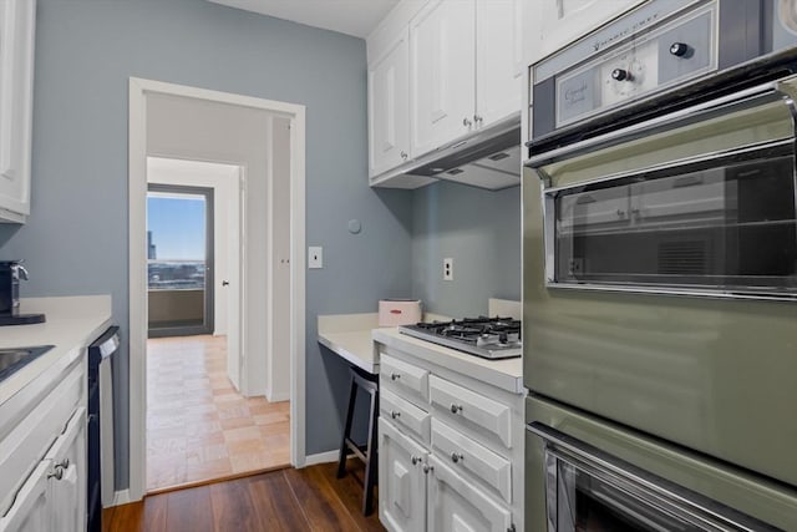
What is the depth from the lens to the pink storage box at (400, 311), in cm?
253.7
